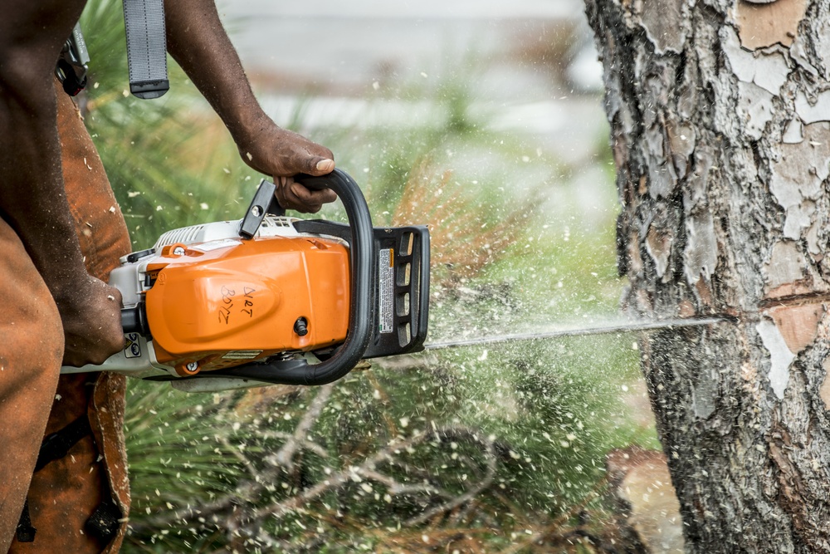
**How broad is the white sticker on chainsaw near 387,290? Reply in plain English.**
The white sticker on chainsaw near 387,290 is approximately 0.7 in in width.

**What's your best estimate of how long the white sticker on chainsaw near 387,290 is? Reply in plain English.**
Measured end to end, the white sticker on chainsaw near 387,290 is approximately 3.4 in.

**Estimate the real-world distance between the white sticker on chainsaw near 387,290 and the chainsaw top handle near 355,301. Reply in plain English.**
Between the white sticker on chainsaw near 387,290 and the chainsaw top handle near 355,301, the distance is 2.9 in.

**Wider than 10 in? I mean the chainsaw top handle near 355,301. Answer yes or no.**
no

